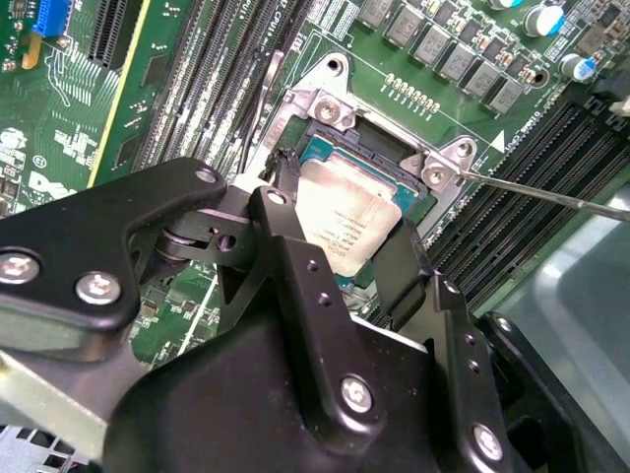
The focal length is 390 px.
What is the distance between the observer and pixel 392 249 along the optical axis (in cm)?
15.0

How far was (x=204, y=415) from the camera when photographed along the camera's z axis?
2.22 inches

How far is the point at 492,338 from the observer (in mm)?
118

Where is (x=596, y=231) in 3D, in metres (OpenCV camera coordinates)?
(0.116, -0.001, 0.158)

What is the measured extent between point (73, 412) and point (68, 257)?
0.081 feet

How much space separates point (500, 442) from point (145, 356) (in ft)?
0.620

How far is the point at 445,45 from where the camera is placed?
125 mm

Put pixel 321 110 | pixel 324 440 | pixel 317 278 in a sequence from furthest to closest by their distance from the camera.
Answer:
pixel 321 110 > pixel 317 278 > pixel 324 440

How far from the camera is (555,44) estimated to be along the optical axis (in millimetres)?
128

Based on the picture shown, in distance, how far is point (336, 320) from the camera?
0.077 metres

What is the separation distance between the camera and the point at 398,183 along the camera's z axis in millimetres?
146

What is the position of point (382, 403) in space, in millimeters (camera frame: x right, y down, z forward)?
(12, 29, 66)

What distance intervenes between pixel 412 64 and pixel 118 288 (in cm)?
11.6

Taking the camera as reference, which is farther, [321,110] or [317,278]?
[321,110]

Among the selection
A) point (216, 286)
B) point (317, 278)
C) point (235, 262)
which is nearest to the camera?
point (317, 278)

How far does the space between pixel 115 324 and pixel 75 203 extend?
3.1 cm

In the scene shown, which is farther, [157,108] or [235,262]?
[157,108]

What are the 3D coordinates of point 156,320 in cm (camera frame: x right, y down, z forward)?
(-8.0, 4.4, 19.6)

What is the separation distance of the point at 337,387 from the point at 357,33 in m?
0.112

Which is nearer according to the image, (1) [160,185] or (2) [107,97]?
(1) [160,185]

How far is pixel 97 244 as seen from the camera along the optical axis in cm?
7.1

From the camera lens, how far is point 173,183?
0.320ft

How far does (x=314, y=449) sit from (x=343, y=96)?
0.368ft
